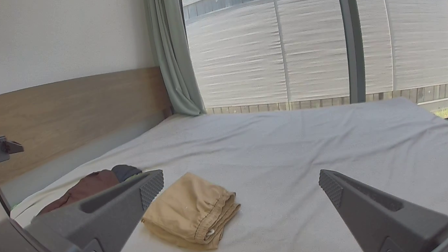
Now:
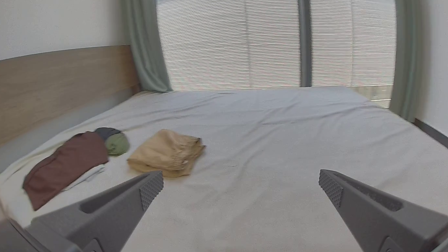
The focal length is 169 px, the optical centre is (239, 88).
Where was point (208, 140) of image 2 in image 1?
[245, 193]
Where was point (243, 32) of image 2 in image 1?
[277, 42]
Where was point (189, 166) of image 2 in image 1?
[217, 237]
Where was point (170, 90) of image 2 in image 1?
[203, 113]
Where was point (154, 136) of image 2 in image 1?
[176, 183]
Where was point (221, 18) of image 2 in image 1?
[254, 30]
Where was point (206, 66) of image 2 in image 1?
[242, 85]
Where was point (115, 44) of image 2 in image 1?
[143, 66]
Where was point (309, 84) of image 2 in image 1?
[361, 96]
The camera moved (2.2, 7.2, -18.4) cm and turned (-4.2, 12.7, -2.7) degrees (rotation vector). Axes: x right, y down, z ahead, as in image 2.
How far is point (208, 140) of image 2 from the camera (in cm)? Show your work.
In image 1: (245, 193)
Lens distortion: too large to triangulate
Depth by eye ≈ 68.5 cm
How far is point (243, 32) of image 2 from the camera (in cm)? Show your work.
In image 1: (277, 42)
Lens distortion: small
Without the rotation = (277, 42) rotated by (4.2, -12.7, 2.7) degrees = (242, 31)
Shift in x = 242 - 243 = -1 px, too small to triangulate
Depth by eye ≈ 150.4 cm
